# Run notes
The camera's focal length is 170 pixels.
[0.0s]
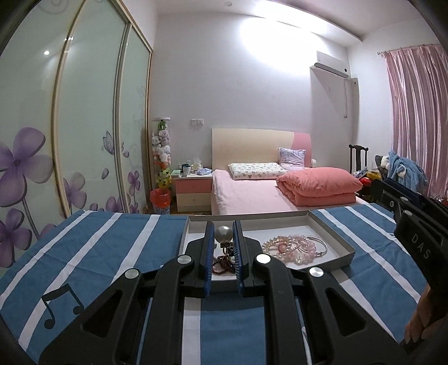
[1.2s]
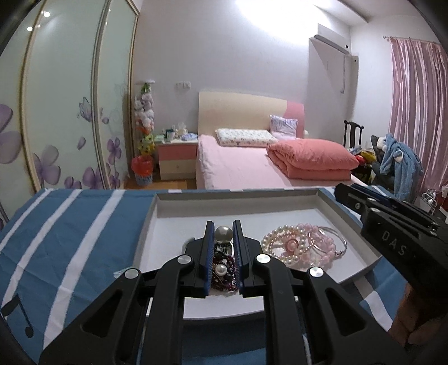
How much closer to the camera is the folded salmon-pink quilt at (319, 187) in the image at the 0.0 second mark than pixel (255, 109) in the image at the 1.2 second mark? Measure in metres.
0.87 metres

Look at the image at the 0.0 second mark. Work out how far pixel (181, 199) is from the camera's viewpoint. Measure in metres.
2.11 metres

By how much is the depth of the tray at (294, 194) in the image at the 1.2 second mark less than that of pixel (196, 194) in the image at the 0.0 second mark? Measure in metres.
1.78 metres

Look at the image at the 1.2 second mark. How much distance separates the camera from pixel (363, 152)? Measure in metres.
1.74 metres

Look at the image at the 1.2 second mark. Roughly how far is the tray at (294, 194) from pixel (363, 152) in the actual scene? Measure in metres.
2.29 metres

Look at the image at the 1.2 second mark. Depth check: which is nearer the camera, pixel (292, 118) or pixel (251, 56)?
pixel (251, 56)

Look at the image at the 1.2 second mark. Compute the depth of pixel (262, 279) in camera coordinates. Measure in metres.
0.07 metres

